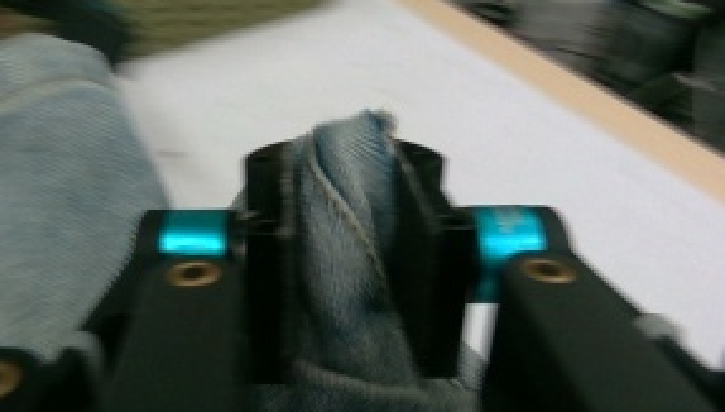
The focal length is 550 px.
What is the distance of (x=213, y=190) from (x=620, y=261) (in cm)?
20.8

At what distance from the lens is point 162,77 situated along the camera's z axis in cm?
35.4

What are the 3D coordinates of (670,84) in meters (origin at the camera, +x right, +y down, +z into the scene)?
(0.742, -0.294, 1.439)

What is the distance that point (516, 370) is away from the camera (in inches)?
2.86

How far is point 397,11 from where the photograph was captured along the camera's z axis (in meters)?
0.467

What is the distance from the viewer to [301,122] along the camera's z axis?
1.109 ft

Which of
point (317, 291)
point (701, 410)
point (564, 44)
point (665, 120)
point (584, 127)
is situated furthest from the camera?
point (564, 44)

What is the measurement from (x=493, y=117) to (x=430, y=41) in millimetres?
102

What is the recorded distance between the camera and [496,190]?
0.313 metres

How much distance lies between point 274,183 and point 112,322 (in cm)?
4.1

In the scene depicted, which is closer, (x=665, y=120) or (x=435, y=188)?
(x=435, y=188)

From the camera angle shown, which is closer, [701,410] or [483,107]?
[701,410]

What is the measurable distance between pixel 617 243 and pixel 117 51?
0.852 ft

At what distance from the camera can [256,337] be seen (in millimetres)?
92

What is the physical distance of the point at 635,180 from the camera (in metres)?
0.336

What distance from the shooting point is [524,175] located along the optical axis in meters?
0.326

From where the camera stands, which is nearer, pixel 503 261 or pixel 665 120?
pixel 503 261

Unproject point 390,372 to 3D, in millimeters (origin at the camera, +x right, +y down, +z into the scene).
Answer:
(5, 31, 104)

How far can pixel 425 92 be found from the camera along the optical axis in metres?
0.378

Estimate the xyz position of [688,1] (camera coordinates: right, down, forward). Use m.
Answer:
(0.745, -0.472, 1.377)

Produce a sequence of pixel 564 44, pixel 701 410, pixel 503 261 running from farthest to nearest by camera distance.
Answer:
1. pixel 564 44
2. pixel 503 261
3. pixel 701 410

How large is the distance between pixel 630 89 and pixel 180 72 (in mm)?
1323

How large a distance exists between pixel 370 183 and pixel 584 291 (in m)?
0.048
